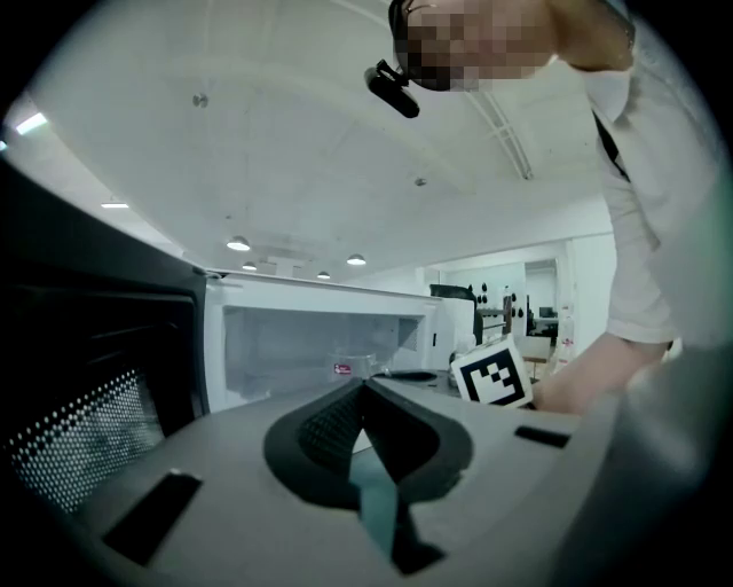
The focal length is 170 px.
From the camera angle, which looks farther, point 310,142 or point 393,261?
point 393,261

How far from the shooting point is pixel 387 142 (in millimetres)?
2364

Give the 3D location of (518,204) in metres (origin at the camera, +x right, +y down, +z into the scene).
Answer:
(3.042, -1.756, 2.580)

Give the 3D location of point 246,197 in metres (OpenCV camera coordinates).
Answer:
(-2.982, -2.355, 3.489)

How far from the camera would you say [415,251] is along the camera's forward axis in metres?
4.862

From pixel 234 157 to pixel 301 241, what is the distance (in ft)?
11.594

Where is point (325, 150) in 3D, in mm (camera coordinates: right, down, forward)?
(-732, -2550, 2562)

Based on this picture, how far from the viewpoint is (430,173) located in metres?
2.974

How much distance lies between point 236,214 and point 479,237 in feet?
20.814

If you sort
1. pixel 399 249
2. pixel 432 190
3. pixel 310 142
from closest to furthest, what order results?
pixel 310 142, pixel 432 190, pixel 399 249

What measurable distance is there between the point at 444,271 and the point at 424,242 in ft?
6.371

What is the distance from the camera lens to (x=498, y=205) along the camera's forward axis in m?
2.907

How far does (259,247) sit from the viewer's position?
613.0 centimetres

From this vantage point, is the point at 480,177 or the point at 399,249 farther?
the point at 399,249

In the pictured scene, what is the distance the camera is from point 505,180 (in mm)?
2693

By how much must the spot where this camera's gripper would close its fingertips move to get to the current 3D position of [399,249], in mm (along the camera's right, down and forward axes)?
(1026, -1409, 5217)

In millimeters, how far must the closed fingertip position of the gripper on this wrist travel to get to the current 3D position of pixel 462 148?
3673

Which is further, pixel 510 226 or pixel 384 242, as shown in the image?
pixel 384 242

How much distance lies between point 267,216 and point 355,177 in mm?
2864

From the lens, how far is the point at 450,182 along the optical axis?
3142mm

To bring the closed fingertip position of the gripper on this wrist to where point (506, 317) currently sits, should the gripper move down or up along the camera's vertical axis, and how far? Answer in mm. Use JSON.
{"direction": "down", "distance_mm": 368}

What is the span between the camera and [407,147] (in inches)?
94.70

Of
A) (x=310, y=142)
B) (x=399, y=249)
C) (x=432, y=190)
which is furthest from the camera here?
(x=399, y=249)

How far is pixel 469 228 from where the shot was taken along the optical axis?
11.590 ft

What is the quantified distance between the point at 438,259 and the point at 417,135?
2882 millimetres

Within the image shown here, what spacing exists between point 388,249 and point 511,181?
153.87 inches

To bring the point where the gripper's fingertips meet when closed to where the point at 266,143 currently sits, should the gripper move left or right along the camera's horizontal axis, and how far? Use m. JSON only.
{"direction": "left", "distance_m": 1.756}
